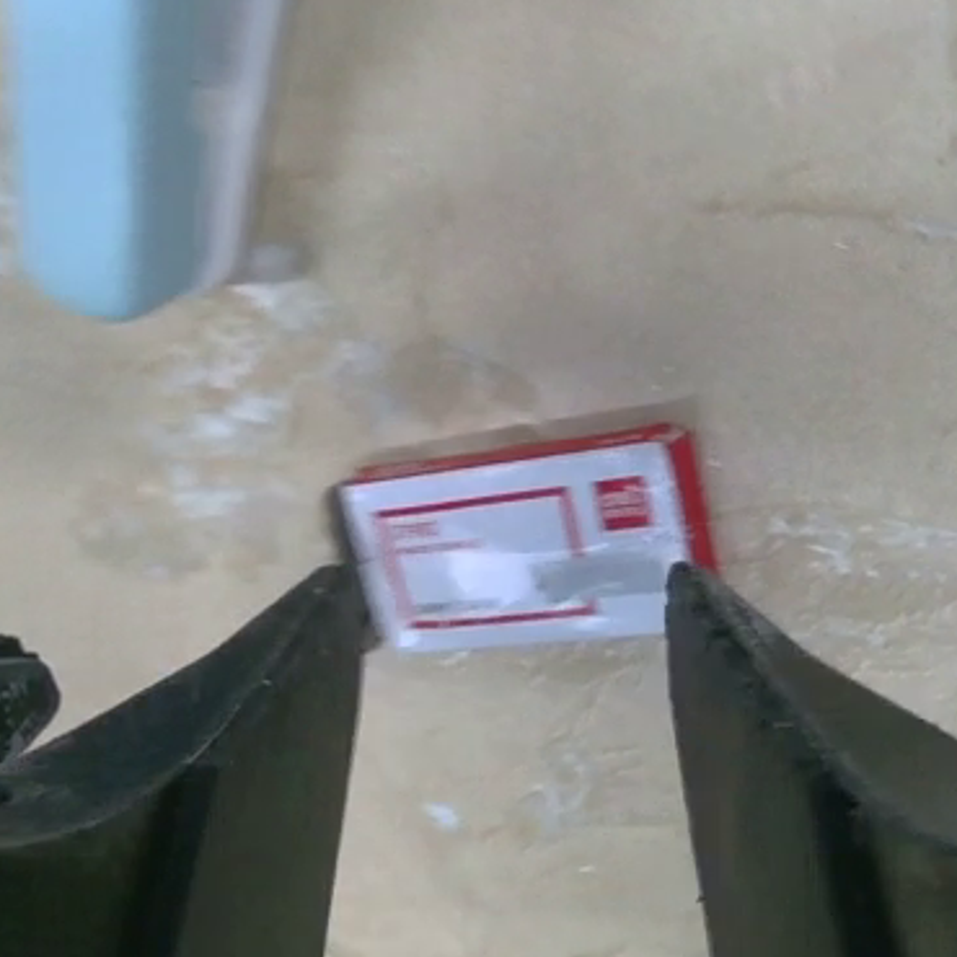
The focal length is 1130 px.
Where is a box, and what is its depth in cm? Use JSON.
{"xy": [518, 544], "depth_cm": 22.2}
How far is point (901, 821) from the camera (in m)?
0.065
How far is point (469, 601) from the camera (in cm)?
23.0
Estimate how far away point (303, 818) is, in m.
0.110
